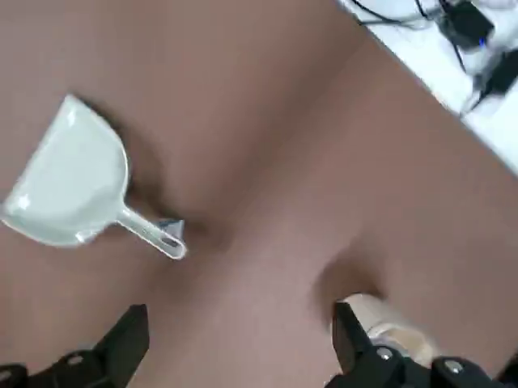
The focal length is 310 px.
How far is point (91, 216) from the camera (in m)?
0.545
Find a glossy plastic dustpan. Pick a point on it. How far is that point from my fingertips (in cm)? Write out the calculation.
Where the fingertips would meet: pixel (242, 305), depth ≈ 15.6 cm
Glossy plastic dustpan: pixel (65, 198), depth ≈ 53.7 cm
Forward = object depth - fingertip depth = 53.7 - 15.6 = 38.1 cm
Right of the fingertips ≈ -32.6 cm
Down from the fingertips ≈ -4.9 cm
Straight-line distance = √(forward² + right² + down²) = √(38.1² + (-32.6)² + (-4.9)²) = 50.4 cm
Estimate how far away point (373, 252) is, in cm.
62.5
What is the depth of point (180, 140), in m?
0.547
